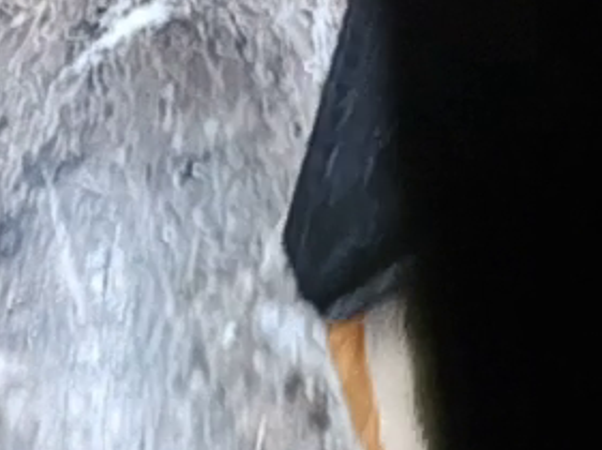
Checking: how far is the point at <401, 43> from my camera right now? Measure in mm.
approx. 85 mm
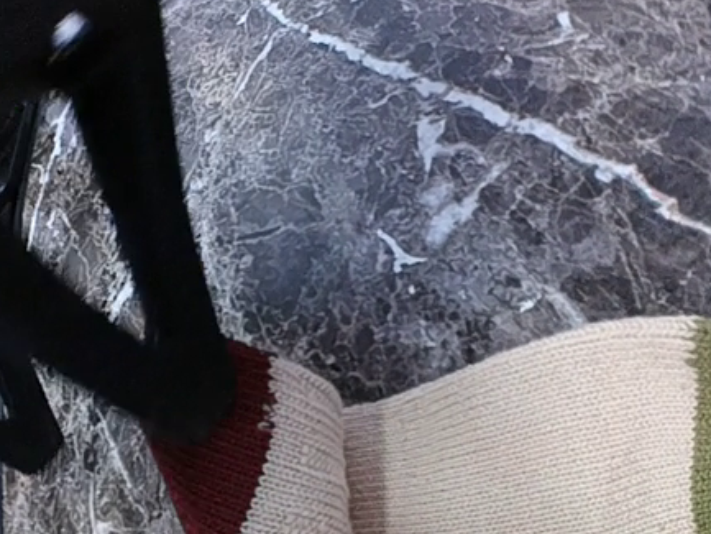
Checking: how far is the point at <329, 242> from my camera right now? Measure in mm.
approx. 152 mm
